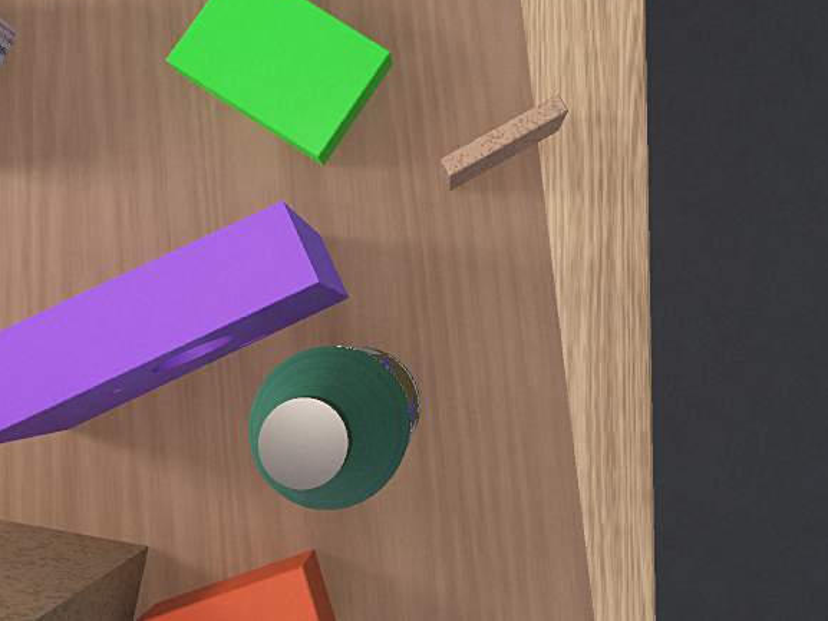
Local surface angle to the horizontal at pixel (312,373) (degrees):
64°
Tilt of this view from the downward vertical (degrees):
4°
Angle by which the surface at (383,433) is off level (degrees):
64°
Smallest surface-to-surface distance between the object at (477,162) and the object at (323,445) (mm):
100 millimeters
